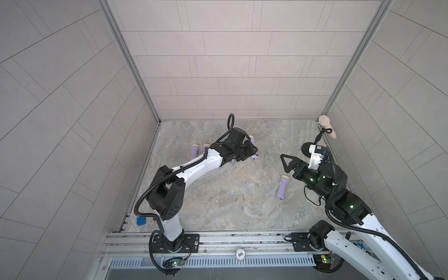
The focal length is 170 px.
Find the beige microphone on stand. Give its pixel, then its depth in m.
(324, 120), 0.823 m
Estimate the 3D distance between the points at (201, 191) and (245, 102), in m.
0.621
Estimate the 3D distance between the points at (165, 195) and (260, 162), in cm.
64.2
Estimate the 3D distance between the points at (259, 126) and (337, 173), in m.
0.737
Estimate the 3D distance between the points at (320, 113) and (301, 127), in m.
0.174
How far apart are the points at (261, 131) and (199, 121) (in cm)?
43.5
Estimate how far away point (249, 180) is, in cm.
92.7
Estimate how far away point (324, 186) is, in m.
0.524
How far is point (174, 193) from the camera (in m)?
0.441
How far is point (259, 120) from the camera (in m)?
1.222
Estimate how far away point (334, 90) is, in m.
1.055
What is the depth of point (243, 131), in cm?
69.5
